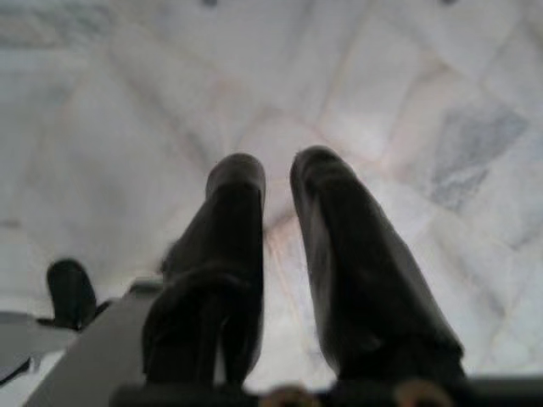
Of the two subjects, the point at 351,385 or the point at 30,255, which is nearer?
the point at 351,385

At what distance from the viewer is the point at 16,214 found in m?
0.600

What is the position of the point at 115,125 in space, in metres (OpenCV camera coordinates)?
(-0.277, -0.133, 0.610)

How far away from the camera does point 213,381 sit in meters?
0.070

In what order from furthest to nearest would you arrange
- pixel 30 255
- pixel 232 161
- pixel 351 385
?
pixel 30 255
pixel 232 161
pixel 351 385

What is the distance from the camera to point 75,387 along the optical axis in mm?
170

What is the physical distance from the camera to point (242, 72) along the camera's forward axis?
62.8 centimetres

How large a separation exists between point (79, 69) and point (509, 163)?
0.827 m

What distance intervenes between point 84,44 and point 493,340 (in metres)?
0.967

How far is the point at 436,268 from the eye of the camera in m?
0.675

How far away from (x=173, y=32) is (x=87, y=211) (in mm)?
355

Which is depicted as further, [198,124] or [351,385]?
[198,124]

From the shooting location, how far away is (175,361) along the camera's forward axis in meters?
0.070

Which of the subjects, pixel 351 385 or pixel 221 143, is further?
pixel 221 143

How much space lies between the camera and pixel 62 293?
59.9cm

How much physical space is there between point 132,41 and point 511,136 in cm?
73.9

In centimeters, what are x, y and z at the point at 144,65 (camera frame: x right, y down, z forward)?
(-22.7, -24.0, 61.4)

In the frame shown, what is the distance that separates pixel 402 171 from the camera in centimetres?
66.2

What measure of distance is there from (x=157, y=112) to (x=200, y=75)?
0.102m

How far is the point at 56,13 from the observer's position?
1.989 feet

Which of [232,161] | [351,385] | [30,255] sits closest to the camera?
[351,385]

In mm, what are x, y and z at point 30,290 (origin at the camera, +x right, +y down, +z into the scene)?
(-425, 160, 607)

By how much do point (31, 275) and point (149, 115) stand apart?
35.1 cm
